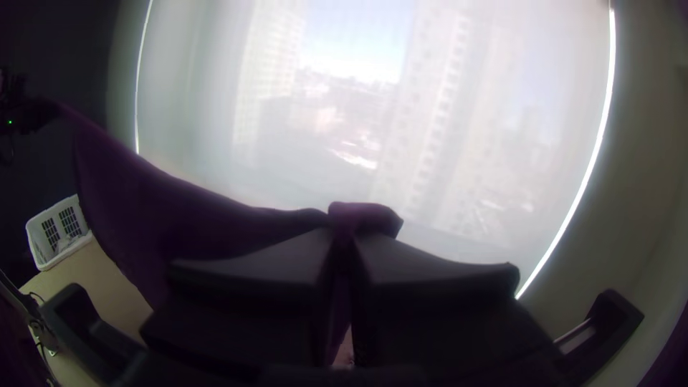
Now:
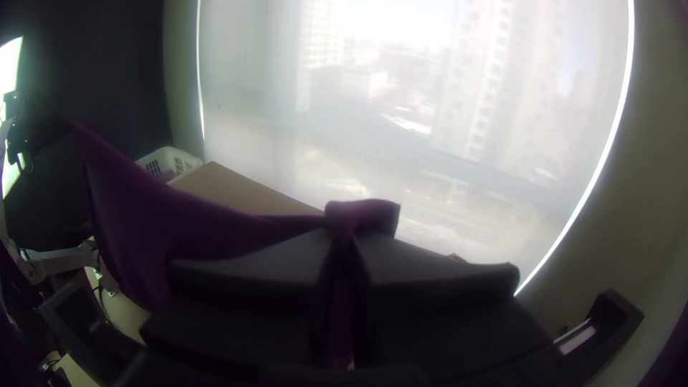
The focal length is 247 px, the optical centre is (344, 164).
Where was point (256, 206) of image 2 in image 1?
hidden
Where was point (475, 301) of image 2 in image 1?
on the gripper
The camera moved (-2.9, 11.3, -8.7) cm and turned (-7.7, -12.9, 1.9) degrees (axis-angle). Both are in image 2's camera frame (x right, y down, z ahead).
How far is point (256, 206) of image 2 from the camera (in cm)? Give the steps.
In image 1: hidden, so can't triangulate
Depth by eye ≈ 80.5 cm
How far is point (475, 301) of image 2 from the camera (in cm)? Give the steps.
In image 1: it moves with the camera, so can't triangulate
Depth by eye ≈ 3.7 cm
